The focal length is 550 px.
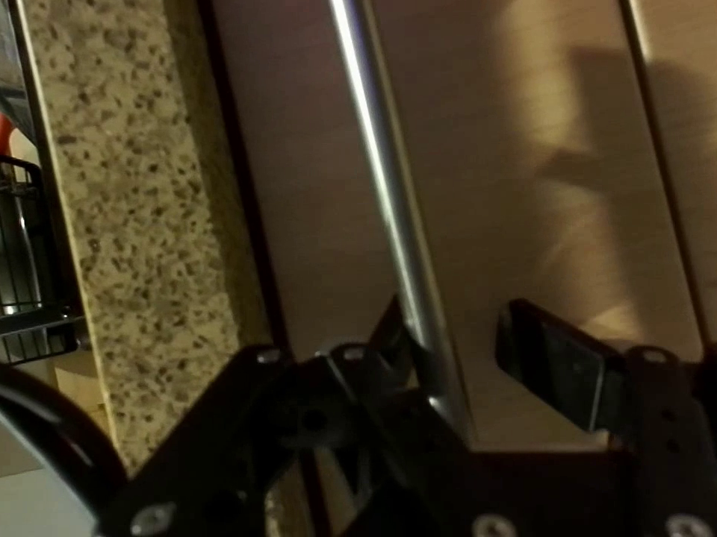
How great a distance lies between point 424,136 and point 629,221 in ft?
0.21

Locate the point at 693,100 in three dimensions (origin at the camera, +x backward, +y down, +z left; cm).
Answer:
(-15.9, -4.9, -9.8)

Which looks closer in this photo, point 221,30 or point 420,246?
point 420,246

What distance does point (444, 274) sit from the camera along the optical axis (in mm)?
167

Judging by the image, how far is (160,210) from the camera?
0.14m

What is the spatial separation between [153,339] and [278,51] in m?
0.10

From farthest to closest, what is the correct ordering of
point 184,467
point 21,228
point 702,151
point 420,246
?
point 21,228, point 702,151, point 420,246, point 184,467

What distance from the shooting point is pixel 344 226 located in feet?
0.56

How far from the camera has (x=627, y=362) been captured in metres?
0.12

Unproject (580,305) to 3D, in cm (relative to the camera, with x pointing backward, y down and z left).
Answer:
(-16.3, 1.1, -6.6)

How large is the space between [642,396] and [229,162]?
12.4 cm

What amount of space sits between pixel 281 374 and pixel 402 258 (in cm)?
4.3

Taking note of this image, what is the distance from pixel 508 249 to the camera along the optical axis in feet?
0.54

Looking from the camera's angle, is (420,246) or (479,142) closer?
(420,246)

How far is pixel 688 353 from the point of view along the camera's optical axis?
160 millimetres

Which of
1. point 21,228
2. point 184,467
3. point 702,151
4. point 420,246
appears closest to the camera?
point 184,467

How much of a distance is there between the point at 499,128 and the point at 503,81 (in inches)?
0.56

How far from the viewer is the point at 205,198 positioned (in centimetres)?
13.9

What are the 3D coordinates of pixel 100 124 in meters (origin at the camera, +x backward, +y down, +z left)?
(-0.142, -0.037, 0.067)

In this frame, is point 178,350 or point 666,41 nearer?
point 178,350

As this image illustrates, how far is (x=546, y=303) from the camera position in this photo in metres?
0.16

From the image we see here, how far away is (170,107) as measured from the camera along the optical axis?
0.14 m

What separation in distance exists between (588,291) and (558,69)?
67 mm
